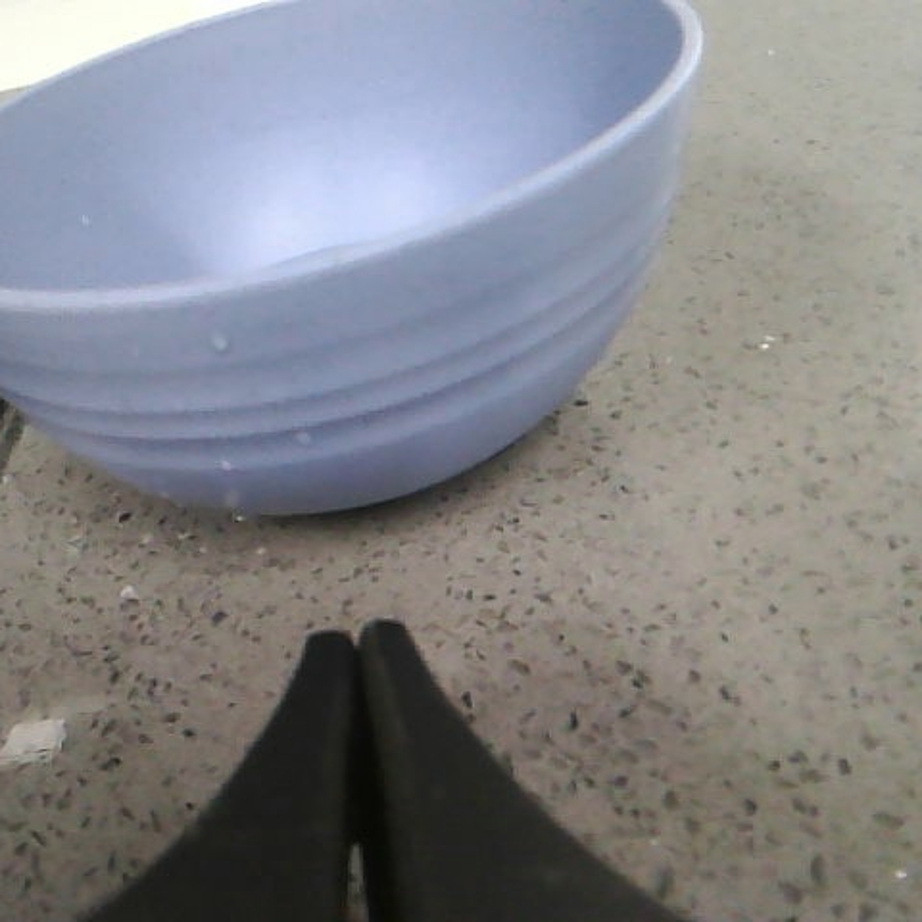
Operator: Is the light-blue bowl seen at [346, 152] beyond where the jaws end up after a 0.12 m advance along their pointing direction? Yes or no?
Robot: Yes
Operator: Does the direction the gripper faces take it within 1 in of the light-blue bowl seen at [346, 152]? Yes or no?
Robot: No
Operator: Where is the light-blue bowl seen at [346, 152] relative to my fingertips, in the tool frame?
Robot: Left 0.002 m, up 0.054 m, forward 0.172 m
